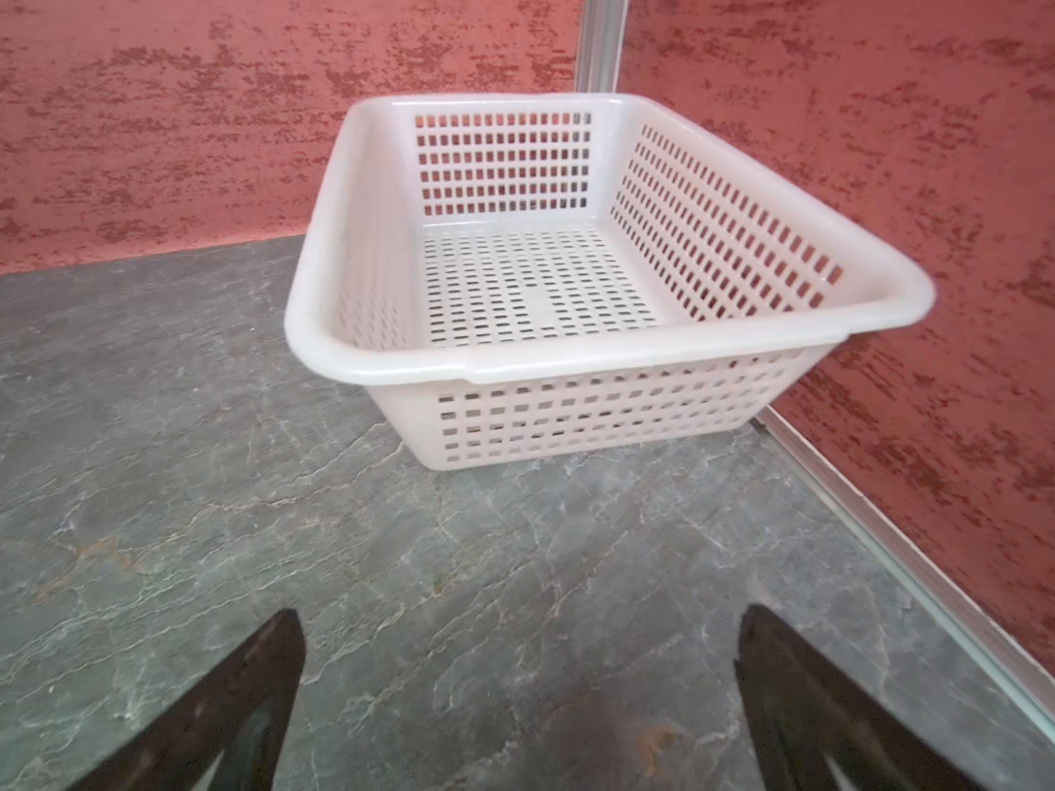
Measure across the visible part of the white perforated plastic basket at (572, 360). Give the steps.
Actual size ≈ 26.2 cm
Opposite edges: (291, 287), (921, 269)
Apparent size = sqrt((921 - 291)^2 + (287 - 269)^2) = 630 px
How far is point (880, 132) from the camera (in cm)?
24.6
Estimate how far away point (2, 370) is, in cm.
29.0
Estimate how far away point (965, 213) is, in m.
0.217
